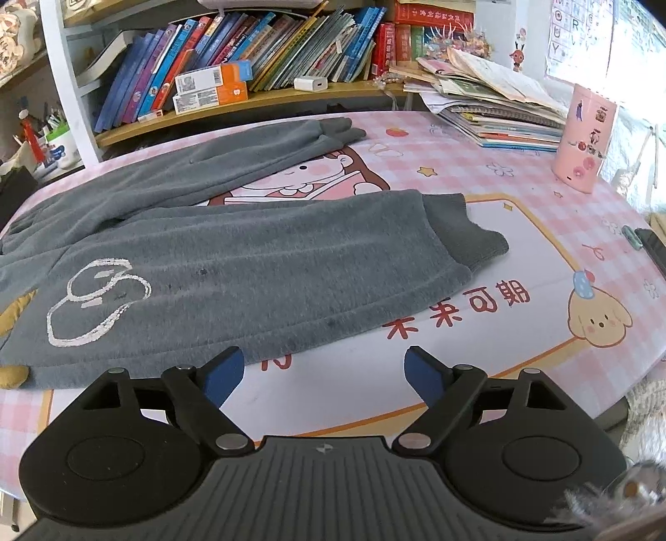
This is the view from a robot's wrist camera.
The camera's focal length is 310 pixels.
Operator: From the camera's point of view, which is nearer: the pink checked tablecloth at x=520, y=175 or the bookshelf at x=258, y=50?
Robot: The pink checked tablecloth
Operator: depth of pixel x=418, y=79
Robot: About 499 mm
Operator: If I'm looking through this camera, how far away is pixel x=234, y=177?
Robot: About 345 mm
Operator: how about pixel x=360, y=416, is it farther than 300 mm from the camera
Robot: No
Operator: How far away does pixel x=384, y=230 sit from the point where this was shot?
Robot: About 256 mm
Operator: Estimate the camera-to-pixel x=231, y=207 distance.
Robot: About 297 mm
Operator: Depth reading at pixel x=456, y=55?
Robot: About 433 mm
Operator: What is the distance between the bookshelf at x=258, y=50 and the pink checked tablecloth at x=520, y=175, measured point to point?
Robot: About 518 mm
